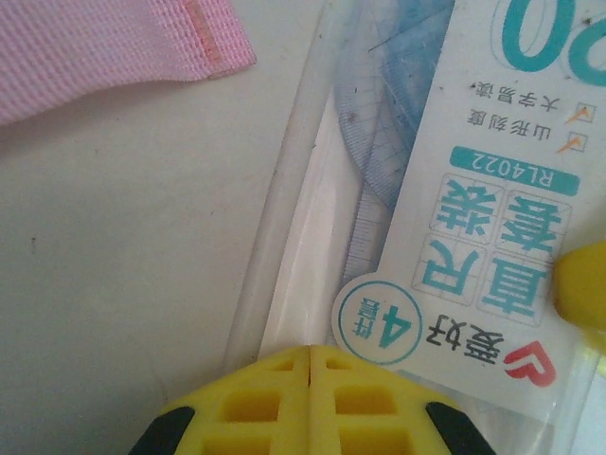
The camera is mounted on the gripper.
### In this picture, how far from the camera is point (1, 275)? [mm] Number only.
62

### what's the real distance point (40, 208) to point (430, 237)
[mm] Number only.
81

### I want to know how far point (511, 387) is from point (406, 296). [mm] Number only.
31

